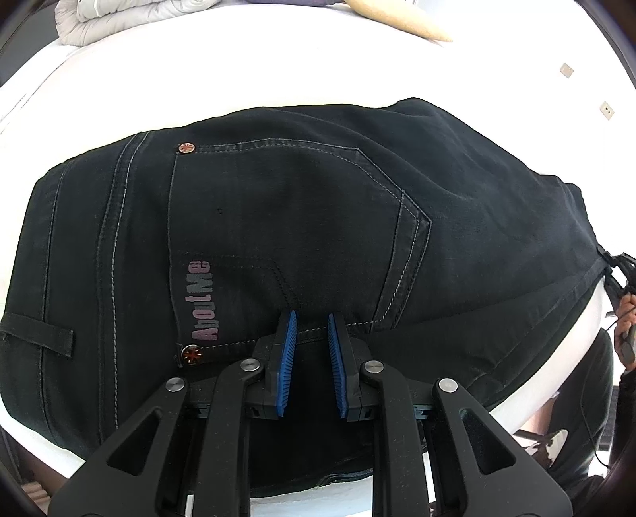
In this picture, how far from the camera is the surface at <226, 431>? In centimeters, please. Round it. 5
